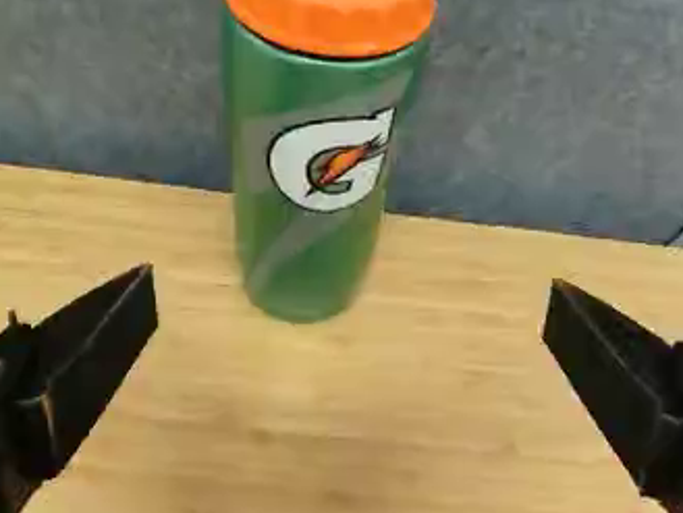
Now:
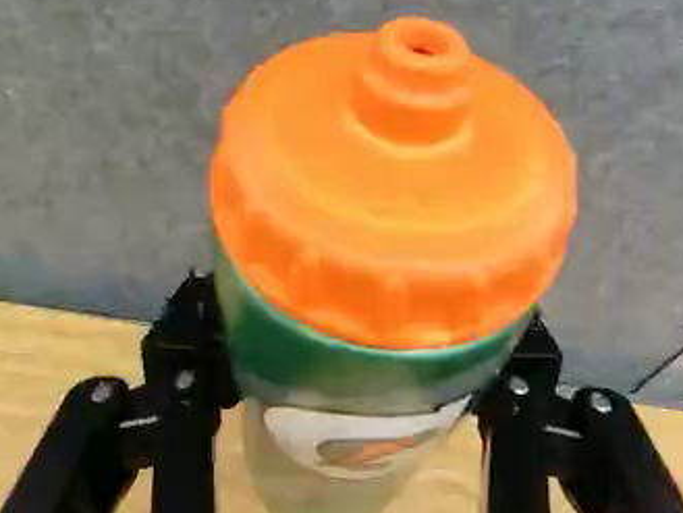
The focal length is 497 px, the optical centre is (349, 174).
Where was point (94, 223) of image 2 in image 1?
[98, 67]
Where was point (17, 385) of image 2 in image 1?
[35, 236]
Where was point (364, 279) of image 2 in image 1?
moved
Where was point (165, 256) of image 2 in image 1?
[175, 106]
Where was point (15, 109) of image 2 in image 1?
out of view
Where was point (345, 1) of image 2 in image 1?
out of view
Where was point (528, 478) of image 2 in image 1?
on the gripper
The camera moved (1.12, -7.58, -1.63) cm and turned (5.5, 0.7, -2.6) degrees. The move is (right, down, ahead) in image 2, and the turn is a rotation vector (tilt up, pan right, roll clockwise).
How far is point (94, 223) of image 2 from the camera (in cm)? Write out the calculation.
Match in image 1: (98, 67)
Lens distortion: small
With the camera's turn undone = (98, 67) rotated by (-5.5, -0.7, 2.6) degrees = (99, 104)
Parallax in y = 104 − 223 = -119 px
Pixels from centre = 104 − 174 = -70 px
Depth = (focal length × move down − pixels from centre × move ahead) / parallax = (497 × (-7.58) − (-70) × (-1.63)) / (-119) = (-3767.26 − 114.1) / (-119) = -3881.36 / (-119) = 32.6 cm
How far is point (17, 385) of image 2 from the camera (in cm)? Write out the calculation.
Match in image 1: (35, 236)
Lens distortion: small
With the camera's turn undone = (35, 236) rotated by (-5.5, -0.7, 2.6) degrees = (18, 271)
Parallax in y = 271 − 385 = -114 px
Pixels from centre = 271 − 174 = 97 px
Depth = (focal length × move down − pixels from centre × move ahead) / parallax = (497 × (-7.58) − 97 × (-1.63)) / (-114) = (-3767.26 − (-158.11)) / (-114) = -3609.15 / (-114) = 31.7 cm
